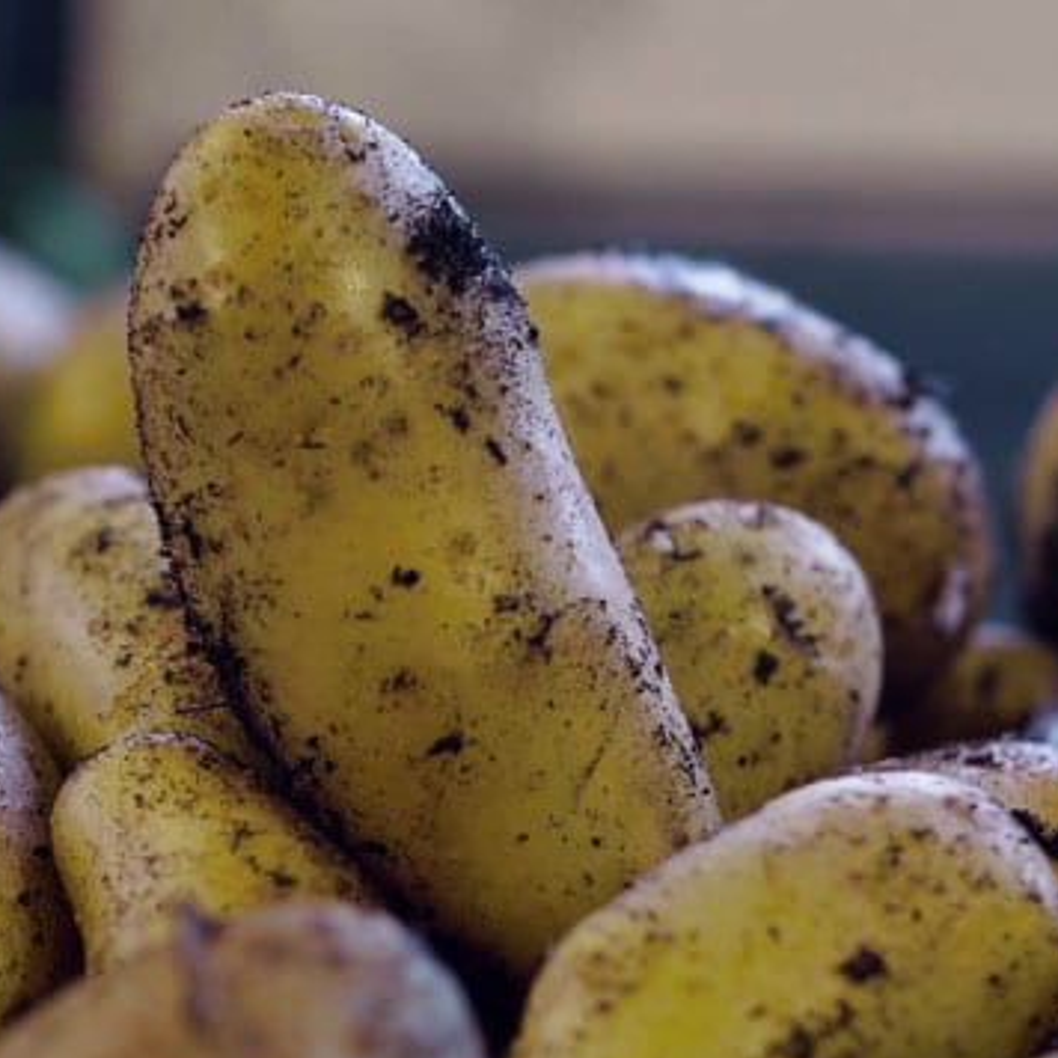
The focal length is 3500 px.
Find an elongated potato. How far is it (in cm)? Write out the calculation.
Pixel: (396, 530)
Endpoints: (224, 114), (563, 928)
Apparent span = √((563 - 224)² + (928 - 114)²) = 882 px
Actual span ≈ 10.9 cm
Distance from the camera = focal length · actual span / apparent span = 3500 · 10.9 / 882 = 43.3 cm
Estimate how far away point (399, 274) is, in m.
0.426
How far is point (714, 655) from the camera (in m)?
0.478
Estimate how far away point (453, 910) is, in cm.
44.4
